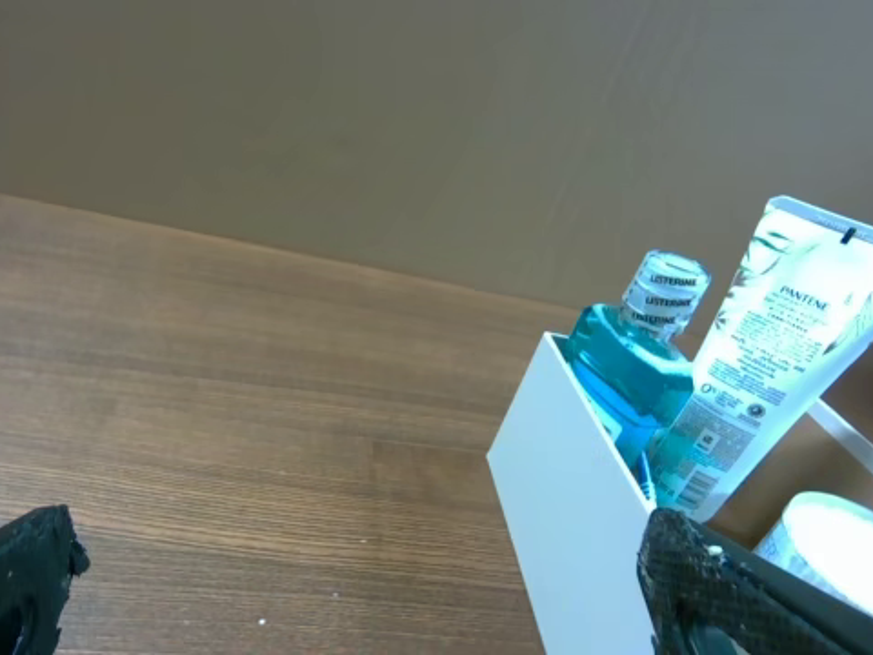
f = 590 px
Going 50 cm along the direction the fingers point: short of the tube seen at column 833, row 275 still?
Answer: no
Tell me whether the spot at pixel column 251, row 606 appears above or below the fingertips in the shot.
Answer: below
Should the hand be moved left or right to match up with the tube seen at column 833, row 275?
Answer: right
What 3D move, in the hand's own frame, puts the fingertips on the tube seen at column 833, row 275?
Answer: right: 23.6 cm, down: 3.2 cm and forward: 20.2 cm
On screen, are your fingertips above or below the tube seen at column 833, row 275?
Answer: below
